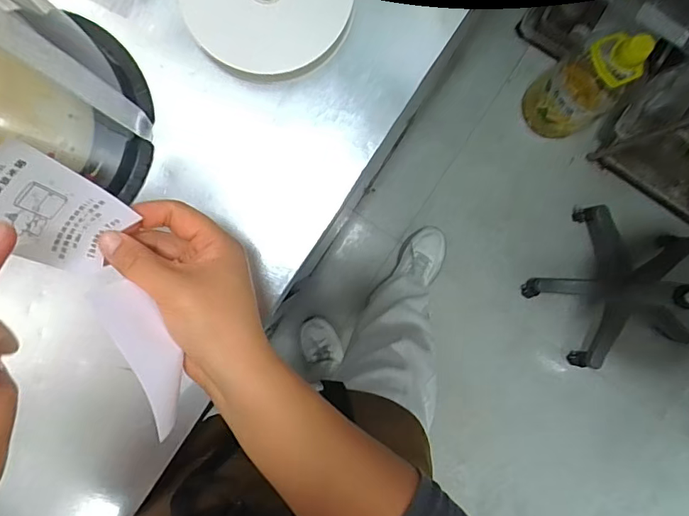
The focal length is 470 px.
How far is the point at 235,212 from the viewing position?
0.390m

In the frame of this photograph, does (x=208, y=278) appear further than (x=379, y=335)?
No

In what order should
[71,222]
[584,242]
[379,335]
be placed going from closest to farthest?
[71,222] < [379,335] < [584,242]

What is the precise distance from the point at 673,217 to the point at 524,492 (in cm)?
83.0

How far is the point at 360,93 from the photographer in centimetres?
39.1

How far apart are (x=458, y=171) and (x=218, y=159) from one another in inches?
36.84

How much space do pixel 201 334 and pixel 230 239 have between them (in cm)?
6.4

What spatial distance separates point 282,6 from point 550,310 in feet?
3.612

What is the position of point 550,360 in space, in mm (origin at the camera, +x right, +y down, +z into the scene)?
(545, 272, 1251)

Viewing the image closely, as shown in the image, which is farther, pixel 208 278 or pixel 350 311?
pixel 350 311

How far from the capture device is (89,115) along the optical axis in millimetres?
362

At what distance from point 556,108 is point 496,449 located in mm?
846

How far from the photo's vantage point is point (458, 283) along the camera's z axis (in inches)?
49.62

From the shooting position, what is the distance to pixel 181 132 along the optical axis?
38.8 cm

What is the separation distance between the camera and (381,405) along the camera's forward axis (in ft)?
1.998

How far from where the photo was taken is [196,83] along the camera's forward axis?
389 mm

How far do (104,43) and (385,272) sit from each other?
2.930 feet

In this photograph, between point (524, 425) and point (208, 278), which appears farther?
point (524, 425)

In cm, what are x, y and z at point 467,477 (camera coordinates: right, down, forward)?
(30.5, 54.7, 117.4)

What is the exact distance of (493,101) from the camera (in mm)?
1238

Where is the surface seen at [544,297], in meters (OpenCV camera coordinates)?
(0.525, 0.104, 1.241)

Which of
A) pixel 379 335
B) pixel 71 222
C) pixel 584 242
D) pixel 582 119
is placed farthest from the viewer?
pixel 584 242

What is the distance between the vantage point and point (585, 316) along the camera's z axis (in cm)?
120.8
